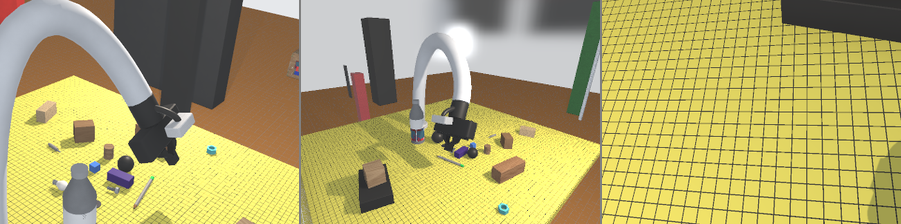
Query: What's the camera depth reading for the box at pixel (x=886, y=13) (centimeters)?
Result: 19.1
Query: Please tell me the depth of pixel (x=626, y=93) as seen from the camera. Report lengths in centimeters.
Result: 24.5
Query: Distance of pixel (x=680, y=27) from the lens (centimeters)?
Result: 27.1
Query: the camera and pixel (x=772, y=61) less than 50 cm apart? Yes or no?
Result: Yes
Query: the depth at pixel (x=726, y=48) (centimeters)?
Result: 24.6
